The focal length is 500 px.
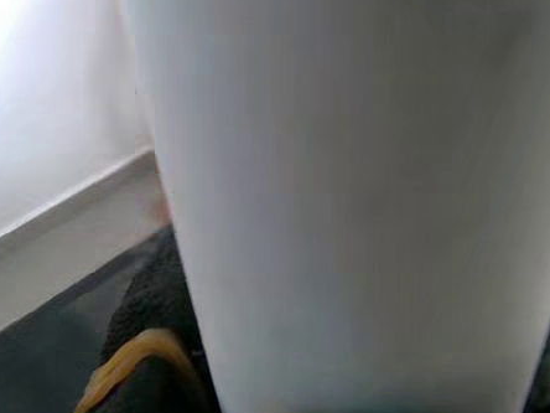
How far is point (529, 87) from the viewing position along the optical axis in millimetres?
45

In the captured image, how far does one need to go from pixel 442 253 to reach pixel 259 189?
2.1cm

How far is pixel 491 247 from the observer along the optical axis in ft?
0.178

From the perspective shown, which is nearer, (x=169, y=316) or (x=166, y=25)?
(x=166, y=25)

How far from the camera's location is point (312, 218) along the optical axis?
0.176 feet

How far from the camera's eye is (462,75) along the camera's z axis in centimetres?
4.3

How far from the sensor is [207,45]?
48 mm

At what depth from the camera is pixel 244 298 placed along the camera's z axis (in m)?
0.065

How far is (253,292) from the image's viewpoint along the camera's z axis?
0.209ft

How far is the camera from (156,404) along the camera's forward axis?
7.0cm

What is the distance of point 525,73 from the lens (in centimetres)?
4.4

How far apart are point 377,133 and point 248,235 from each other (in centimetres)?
2.0

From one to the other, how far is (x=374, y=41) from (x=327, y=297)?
30 millimetres

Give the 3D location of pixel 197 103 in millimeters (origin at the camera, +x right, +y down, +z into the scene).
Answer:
(-8, -11, 53)

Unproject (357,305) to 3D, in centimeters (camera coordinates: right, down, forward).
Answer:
(1.0, 1.1, 5.9)

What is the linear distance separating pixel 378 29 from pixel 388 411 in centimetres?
5.0

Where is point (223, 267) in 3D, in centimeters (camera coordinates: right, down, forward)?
(-0.6, 0.8, 6.4)

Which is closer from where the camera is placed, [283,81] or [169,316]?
[283,81]

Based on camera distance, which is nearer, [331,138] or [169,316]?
[331,138]

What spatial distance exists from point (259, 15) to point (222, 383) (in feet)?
0.163

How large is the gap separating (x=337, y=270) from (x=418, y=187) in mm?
14
